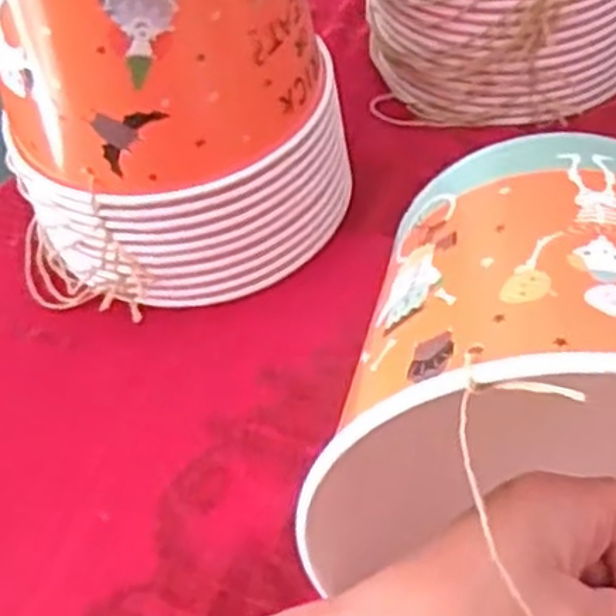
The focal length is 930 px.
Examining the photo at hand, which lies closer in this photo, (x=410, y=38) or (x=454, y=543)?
(x=454, y=543)

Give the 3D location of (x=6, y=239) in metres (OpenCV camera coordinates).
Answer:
(-0.166, -0.038, 0.534)

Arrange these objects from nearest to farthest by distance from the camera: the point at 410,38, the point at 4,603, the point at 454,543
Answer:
the point at 454,543 < the point at 4,603 < the point at 410,38

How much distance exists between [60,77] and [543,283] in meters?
0.250

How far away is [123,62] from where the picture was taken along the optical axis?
38.5cm

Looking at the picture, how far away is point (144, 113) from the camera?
1.309 ft

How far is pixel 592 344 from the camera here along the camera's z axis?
0.233 metres

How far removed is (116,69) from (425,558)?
0.765ft

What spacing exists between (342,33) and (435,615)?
0.450 metres

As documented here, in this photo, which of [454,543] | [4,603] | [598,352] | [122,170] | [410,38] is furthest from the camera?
[410,38]

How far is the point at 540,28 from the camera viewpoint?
0.488 meters

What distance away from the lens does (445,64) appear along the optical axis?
52.8 centimetres

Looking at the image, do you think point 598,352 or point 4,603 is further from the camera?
point 4,603

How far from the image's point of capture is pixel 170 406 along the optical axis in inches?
17.14

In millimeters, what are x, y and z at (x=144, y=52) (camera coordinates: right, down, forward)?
(-65, -103, 382)

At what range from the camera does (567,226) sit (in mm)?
280

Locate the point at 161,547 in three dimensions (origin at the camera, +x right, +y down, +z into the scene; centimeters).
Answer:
(-5.8, 9.6, 38.1)

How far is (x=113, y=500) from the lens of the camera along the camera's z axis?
1.306 feet

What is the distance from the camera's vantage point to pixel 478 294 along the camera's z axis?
265 millimetres

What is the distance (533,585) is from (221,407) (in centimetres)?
20.2

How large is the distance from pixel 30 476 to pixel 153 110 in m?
0.166

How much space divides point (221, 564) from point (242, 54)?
8.38 inches

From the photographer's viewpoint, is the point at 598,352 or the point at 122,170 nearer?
the point at 598,352
